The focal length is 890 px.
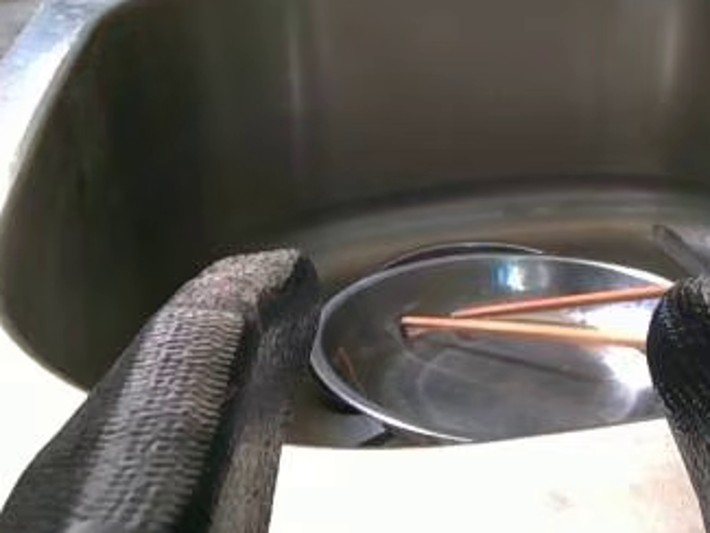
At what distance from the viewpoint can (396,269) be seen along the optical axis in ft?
1.528

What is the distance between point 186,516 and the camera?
0.063 metres

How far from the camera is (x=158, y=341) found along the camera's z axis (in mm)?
77

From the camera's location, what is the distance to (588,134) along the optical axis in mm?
584

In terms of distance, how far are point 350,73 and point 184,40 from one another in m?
0.116

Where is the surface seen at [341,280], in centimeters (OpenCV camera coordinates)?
(-0.6, 0.7, 51.4)

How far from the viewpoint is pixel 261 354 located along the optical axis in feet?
0.271

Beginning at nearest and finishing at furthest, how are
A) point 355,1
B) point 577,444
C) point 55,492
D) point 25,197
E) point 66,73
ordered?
point 55,492 < point 577,444 < point 25,197 < point 66,73 < point 355,1

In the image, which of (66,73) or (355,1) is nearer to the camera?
(66,73)

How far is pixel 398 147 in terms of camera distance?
1.875 ft

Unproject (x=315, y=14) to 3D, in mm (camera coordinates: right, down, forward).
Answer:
(-23, -153, 528)

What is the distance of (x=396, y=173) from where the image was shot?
0.576 m

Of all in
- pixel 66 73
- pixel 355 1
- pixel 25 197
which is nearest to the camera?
pixel 25 197

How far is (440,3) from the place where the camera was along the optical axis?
547mm

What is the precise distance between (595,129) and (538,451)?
48.6cm

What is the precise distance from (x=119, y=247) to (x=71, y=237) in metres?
0.067

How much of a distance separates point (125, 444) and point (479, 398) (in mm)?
349

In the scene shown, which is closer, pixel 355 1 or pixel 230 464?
pixel 230 464

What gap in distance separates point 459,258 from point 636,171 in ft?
0.590

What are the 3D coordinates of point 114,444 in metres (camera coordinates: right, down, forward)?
(-0.017, 0.013, 0.066)

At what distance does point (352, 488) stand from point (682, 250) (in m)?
0.451

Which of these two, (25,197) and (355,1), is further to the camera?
(355,1)

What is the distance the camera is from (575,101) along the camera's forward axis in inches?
22.70
